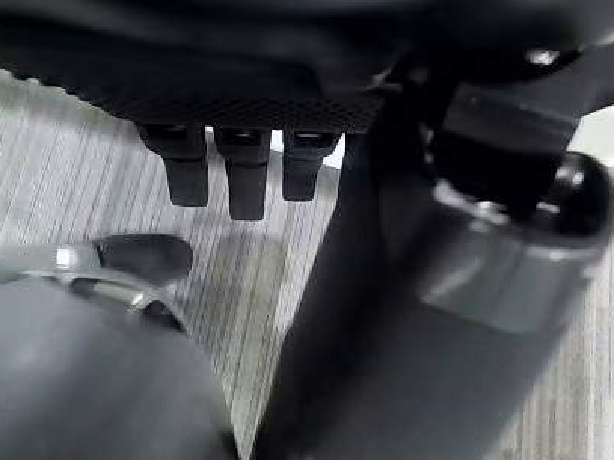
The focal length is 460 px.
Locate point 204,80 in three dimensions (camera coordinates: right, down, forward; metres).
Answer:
(-0.015, -0.022, 0.067)

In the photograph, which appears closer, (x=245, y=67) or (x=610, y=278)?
(x=245, y=67)

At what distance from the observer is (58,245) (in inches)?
20.44

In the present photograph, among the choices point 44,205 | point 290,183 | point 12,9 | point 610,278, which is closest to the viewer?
point 12,9

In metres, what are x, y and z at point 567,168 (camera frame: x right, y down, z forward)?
(0.035, -0.008, 0.061)

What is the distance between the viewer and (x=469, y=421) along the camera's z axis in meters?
0.07

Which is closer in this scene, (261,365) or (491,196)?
(491,196)

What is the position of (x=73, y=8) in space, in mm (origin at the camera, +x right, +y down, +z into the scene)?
(-28, -26, 54)

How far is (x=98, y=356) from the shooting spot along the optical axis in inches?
5.04

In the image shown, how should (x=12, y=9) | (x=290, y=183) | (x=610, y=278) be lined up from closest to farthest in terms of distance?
1. (x=12, y=9)
2. (x=290, y=183)
3. (x=610, y=278)

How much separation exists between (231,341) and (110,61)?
1.738ft

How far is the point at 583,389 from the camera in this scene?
2.289 feet

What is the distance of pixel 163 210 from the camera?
22.07 inches

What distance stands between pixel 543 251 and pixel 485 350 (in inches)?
0.56

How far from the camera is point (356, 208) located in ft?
0.21

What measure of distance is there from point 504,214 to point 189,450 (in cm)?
9.0

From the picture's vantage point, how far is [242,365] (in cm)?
56.3

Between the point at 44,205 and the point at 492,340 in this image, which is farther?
the point at 44,205

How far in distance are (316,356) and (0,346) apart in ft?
0.28

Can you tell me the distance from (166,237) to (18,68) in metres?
0.50

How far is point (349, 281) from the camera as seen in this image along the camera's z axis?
0.216 feet

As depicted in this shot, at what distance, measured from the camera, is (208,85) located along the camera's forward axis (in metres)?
0.07

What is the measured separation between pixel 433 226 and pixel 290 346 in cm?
4.4
